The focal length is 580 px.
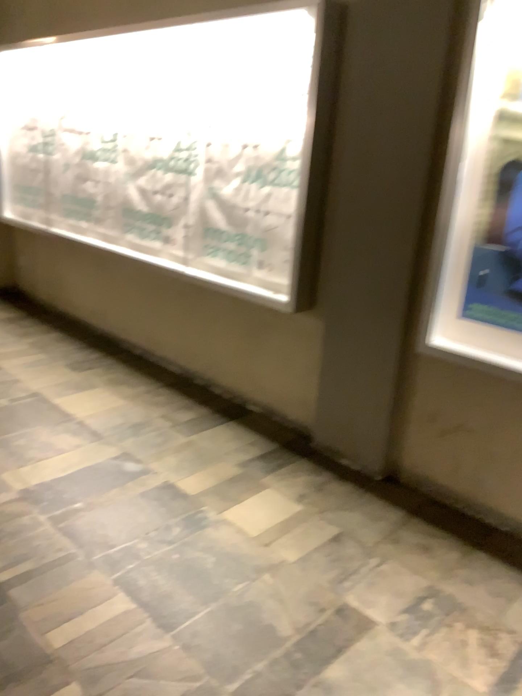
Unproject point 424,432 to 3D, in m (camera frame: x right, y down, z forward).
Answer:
(0.78, 0.44, 2.79)

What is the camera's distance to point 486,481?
2.60 metres

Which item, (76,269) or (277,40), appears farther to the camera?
(76,269)

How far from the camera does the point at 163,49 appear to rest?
356cm

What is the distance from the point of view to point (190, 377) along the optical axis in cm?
395

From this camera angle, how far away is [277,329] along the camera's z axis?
335 cm

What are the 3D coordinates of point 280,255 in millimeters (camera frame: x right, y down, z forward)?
(110, -465, 3205)

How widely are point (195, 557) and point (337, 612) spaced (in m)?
0.58

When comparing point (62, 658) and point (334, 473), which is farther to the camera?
point (334, 473)

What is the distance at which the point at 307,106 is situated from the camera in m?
2.87

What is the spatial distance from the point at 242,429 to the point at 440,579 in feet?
4.79

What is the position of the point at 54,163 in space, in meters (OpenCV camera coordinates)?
(-1.64, -1.41, 4.64)

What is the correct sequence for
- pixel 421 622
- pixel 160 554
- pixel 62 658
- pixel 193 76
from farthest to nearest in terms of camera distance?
pixel 193 76
pixel 160 554
pixel 421 622
pixel 62 658

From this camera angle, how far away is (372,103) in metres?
2.61

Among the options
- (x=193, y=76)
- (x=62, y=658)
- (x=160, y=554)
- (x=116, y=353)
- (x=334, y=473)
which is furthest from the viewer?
(x=116, y=353)

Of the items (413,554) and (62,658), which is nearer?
(62,658)

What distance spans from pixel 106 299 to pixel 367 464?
254cm

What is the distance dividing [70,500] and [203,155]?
82.0 inches

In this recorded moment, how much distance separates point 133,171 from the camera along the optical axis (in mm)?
3980

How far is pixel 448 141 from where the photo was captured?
2.36 m

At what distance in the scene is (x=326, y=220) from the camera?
117 inches

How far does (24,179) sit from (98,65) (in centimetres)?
140

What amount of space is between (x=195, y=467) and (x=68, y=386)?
1.32 metres
